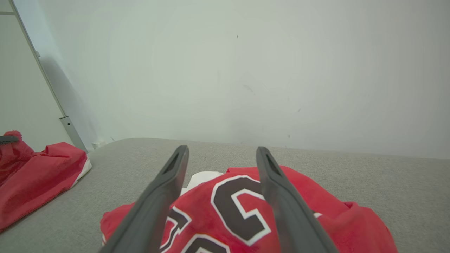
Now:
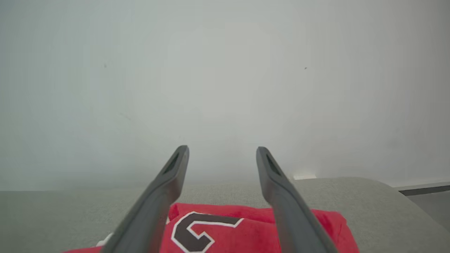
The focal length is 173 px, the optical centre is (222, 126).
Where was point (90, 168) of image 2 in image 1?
[202, 132]
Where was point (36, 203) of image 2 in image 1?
[183, 144]
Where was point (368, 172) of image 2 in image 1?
out of view
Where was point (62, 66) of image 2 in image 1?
[195, 37]
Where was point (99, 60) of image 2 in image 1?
[228, 29]
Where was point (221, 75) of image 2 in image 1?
[358, 33]
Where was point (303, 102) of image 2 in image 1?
out of view
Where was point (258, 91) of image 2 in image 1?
[404, 53]
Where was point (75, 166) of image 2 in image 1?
[190, 130]
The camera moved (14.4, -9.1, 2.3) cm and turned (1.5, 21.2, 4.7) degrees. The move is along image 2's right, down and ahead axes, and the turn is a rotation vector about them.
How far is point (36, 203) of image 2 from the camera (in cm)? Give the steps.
In image 1: (183, 144)
Lens distortion: too large to triangulate
Depth ≈ 33.9 cm
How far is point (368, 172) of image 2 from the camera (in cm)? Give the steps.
In image 1: out of view, so can't triangulate
Depth ≈ 60.0 cm
